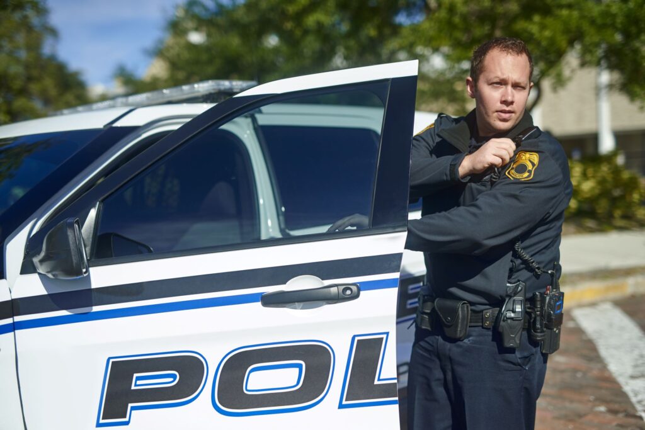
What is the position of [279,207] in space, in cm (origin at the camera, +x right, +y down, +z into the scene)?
(-21, -4, 298)

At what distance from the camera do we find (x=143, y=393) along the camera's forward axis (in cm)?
190

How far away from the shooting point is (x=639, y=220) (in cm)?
1033

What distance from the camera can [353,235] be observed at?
199 cm

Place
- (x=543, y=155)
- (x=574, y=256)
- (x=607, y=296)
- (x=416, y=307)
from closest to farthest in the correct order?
(x=543, y=155)
(x=416, y=307)
(x=607, y=296)
(x=574, y=256)

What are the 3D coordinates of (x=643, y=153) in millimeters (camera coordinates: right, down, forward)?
(14996, -2884, 28719)

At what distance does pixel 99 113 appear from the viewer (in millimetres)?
2689

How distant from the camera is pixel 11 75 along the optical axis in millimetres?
8266

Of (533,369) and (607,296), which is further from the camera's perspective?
(607,296)

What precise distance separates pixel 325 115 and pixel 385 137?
1.28m

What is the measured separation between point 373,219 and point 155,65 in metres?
25.7

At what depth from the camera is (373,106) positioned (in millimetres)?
3758

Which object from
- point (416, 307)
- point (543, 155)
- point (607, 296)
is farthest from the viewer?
point (607, 296)

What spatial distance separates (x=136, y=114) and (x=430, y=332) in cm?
149

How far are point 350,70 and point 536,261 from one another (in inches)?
34.8

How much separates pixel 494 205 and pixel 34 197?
4.94ft

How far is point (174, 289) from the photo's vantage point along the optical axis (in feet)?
6.32

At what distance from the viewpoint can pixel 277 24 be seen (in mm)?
11289

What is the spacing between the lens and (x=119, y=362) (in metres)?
1.89

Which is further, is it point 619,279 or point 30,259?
point 619,279

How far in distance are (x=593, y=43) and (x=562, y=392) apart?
508 cm

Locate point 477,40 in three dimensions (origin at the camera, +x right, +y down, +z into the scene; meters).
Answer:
(2.03, -2.28, 8.04)

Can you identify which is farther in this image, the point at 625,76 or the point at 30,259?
the point at 625,76
